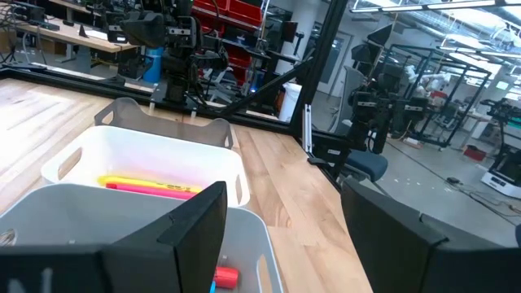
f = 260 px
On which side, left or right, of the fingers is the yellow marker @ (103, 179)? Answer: left
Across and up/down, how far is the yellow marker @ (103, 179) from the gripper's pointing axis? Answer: left 22.6 cm, down 10.4 cm
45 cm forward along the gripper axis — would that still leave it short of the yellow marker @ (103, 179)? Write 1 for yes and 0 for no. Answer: 0
